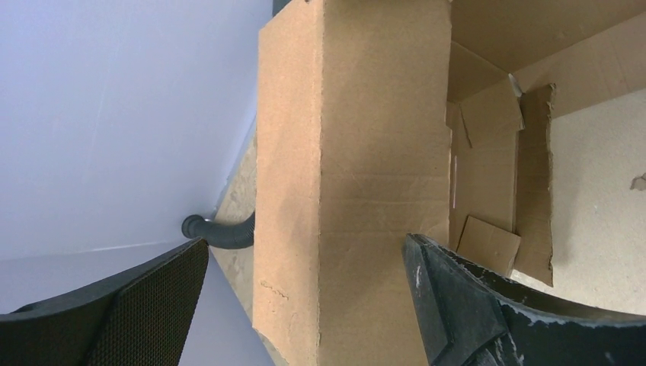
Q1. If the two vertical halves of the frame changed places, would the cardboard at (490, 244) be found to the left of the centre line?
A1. Yes.

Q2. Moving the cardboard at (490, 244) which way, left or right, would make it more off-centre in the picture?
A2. Right.

